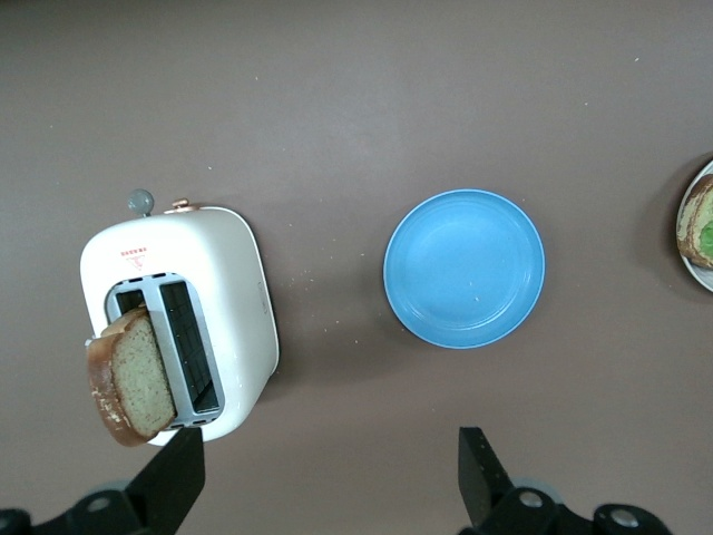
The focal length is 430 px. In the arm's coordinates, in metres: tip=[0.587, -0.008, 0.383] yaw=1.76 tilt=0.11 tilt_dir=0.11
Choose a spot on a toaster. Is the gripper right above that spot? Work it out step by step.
Toaster: pixel (186, 262)
Going straight down, the gripper lands at: (354, 258)
Gap right in the picture ≈ -0.146 m
Gap up in the picture ≈ 0.028 m
Picture right, in the arm's axes = (cos(yaw), sin(yaw)) = (cos(1.76), sin(1.76)) = (-0.188, 0.982)
Picture up, in the arm's axes = (-sin(yaw), cos(yaw)) = (-0.982, -0.188)
Move = gap right × picture right + gap up × picture up = -0.146 × (-0.188, 0.982) + 0.028 × (-0.982, -0.188) = (0.000, -0.149) m
Goal = tip + move = (0.587, -0.008) + (0.000, -0.149) = (0.587, -0.157) m
Distance to move = √(0.000² + (-0.149)²) = 0.149 m
Lined up (within 0.02 m)? 0.149 ≥ 0.02, so no
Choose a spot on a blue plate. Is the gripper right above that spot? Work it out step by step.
Blue plate: pixel (464, 262)
Going straight down, the gripper lands at: (354, 258)
Gap right in the picture ≈ 0.139 m
Gap up in the picture ≈ -0.005 m
Picture right, in the arm's axes = (cos(yaw), sin(yaw)) = (cos(1.76), sin(1.76)) = (-0.188, 0.982)
Picture up, in the arm's axes = (-sin(yaw), cos(yaw)) = (-0.982, -0.188)
Move = gap right × picture right + gap up × picture up = 0.139 × (-0.188, 0.982) + (-0.005) × (-0.982, -0.188) = (-0.021, 0.137) m
Goal = tip + move = (0.587, -0.008) + (-0.021, 0.137) = (0.566, 0.129) m
Distance to move = √((-0.021)² + 0.137²) = 0.139 m
Lined up (within 0.02 m)? 0.139 ≥ 0.02, so no
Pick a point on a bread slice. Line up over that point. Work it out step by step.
Bread slice: pixel (125, 362)
Going straight down, the gripper lands at: (354, 258)
Gap right in the picture ≈ -0.185 m
Gap up in the picture ≈ -0.047 m
Picture right, in the arm's axes = (cos(yaw), sin(yaw)) = (cos(1.76), sin(1.76)) = (-0.188, 0.982)
Picture up, in the arm's axes = (-sin(yaw), cos(yaw)) = (-0.982, -0.188)
Move = gap right × picture right + gap up × picture up = -0.185 × (-0.188, 0.982) + (-0.047) × (-0.982, -0.188) = (0.081, -0.173) m
Goal = tip + move = (0.587, -0.008) + (0.081, -0.173) = (0.668, -0.181) m
Distance to move = √(0.081² + (-0.173)²) = 0.191 m
Already lined up (within 0.02 m)? 0.191 ≥ 0.02, so no
